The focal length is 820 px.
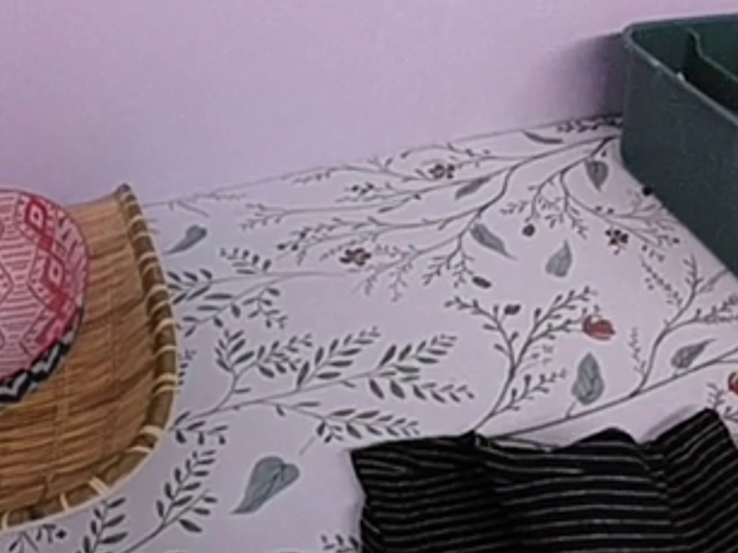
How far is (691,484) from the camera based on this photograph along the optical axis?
30.6cm

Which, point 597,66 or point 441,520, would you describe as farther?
point 597,66

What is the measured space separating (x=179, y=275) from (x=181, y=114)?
0.297 ft

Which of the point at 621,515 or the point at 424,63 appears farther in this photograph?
the point at 424,63

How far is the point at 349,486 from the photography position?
31.8 cm

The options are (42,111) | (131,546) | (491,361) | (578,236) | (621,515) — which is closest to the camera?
(621,515)

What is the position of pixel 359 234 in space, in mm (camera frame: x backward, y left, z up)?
(-439, 5, 22)

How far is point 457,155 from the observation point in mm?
495

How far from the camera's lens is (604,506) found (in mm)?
265

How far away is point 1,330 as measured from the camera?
357 millimetres

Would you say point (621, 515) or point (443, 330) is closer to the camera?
point (621, 515)

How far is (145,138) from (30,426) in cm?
17.8

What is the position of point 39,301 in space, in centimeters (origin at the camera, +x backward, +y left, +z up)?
(-36.0, 15.3, -0.9)

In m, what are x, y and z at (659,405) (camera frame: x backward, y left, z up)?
(-0.347, -0.130, -0.055)

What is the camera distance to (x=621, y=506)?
10.53 inches

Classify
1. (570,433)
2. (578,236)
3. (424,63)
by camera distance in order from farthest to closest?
(424,63) → (578,236) → (570,433)

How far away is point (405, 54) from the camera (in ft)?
1.497

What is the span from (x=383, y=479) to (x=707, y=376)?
163mm

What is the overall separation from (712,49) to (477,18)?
0.503ft

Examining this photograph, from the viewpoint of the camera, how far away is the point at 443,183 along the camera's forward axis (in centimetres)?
47.2

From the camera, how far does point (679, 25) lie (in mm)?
457

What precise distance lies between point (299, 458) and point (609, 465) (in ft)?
0.416

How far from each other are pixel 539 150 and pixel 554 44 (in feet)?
0.219
